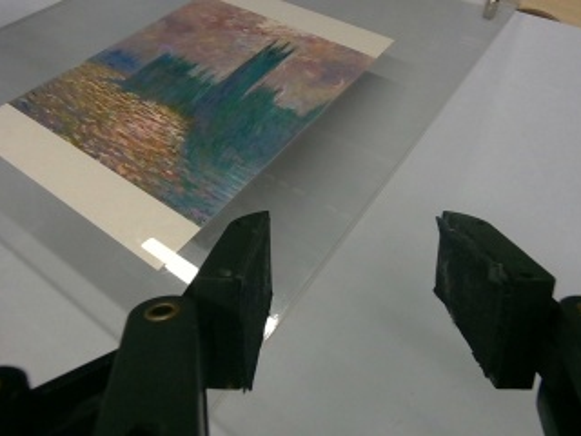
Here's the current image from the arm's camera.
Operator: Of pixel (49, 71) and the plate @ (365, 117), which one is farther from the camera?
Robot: Pixel (49, 71)
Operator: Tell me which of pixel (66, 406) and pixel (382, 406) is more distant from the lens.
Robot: Pixel (382, 406)
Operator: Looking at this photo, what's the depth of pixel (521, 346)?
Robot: 2.7 inches
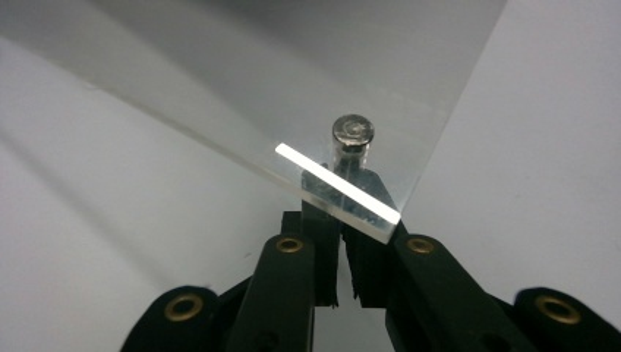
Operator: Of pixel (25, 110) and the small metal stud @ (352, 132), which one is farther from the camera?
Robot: Pixel (25, 110)
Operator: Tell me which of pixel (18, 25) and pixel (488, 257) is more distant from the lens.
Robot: Pixel (18, 25)
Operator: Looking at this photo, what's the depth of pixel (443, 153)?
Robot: 5.7 inches
